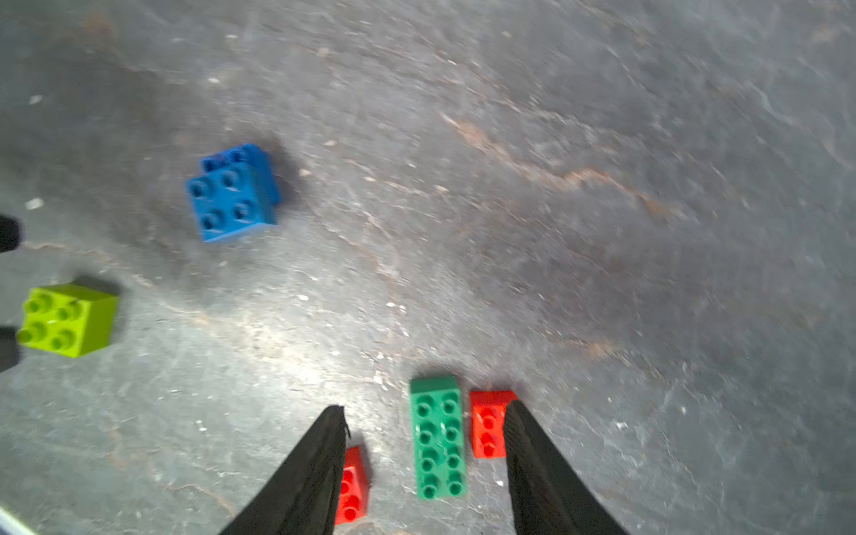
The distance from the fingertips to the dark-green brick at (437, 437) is 10.7 centimeters.
